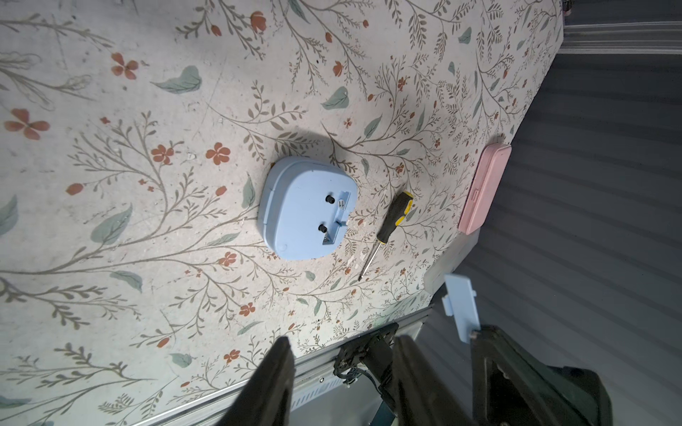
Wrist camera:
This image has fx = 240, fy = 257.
> Distance and direction, both horizontal and vertical, from the gripper's aim to the light-blue rounded-square plastic alarm clock?
left: 27 mm, up: 3 mm
> How deep is the light-blue rounded-square plastic alarm clock relative to the fingertips, in the gripper's pointing direction?
approximately 132 mm
> How far must I translate sideways so my jaws align with the screwdriver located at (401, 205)?
right: 90 mm
> Along the tool's pointing axis, how far past the tip is the screwdriver?
approximately 256 mm
